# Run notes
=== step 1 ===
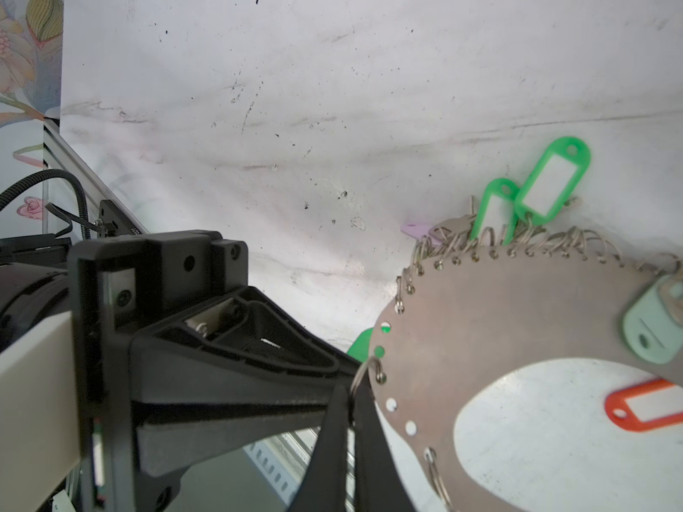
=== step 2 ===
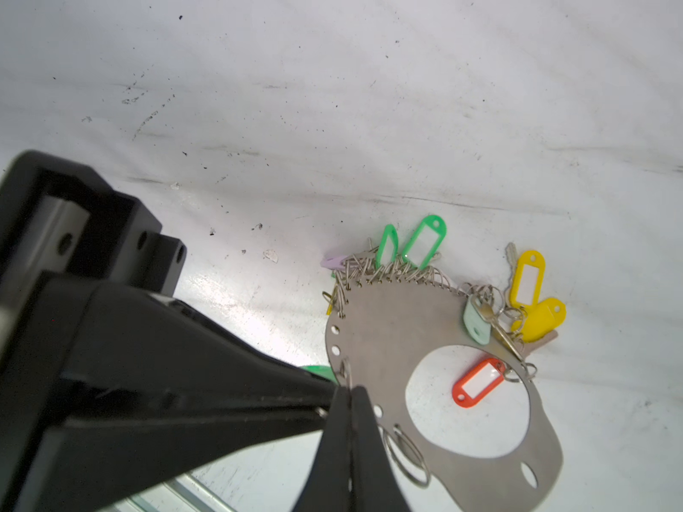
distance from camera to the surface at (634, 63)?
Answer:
Around 219 mm
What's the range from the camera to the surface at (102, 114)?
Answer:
Around 233 mm
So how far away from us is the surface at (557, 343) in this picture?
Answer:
Around 237 mm
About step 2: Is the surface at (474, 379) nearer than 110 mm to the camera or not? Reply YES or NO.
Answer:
NO
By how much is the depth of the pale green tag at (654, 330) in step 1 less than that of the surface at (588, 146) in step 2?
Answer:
95 mm
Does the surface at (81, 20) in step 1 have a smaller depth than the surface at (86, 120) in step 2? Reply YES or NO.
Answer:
NO
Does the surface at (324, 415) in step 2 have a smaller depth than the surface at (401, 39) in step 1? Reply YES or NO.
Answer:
YES
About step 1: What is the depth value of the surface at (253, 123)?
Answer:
Around 259 mm
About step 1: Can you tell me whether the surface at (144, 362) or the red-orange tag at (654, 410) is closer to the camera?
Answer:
The surface at (144, 362)
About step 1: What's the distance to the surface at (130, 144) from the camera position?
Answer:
Around 365 mm
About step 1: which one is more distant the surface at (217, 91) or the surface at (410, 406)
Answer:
The surface at (217, 91)
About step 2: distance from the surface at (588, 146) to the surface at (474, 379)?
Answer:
Around 201 mm
